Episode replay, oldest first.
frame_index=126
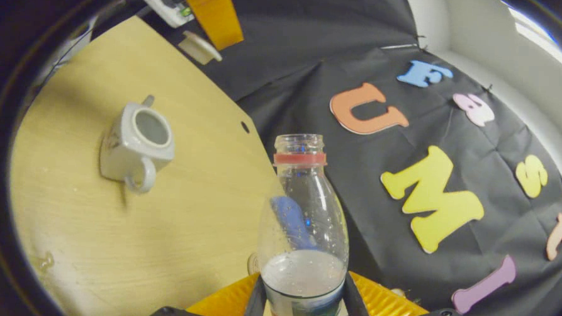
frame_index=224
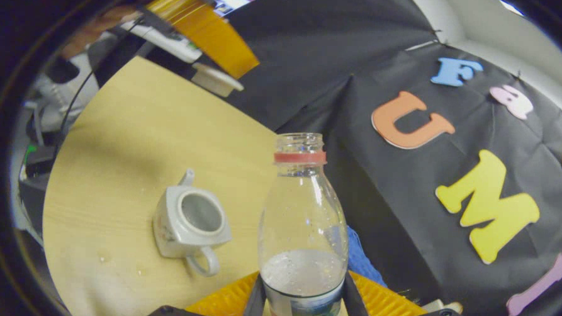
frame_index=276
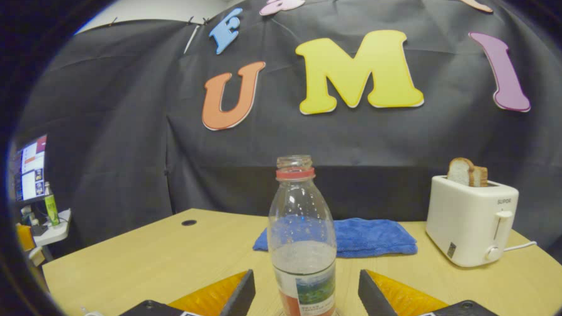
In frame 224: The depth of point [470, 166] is 49 cm.
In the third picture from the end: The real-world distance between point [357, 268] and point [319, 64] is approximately 123 cm.
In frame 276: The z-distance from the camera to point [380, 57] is 48 cm.
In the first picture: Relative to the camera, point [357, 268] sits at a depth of 52 cm.
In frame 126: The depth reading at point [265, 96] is 112 cm.
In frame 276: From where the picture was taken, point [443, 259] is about 24 cm away.
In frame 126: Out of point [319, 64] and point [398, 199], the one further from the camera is point [319, 64].
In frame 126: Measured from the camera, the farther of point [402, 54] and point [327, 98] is point [402, 54].
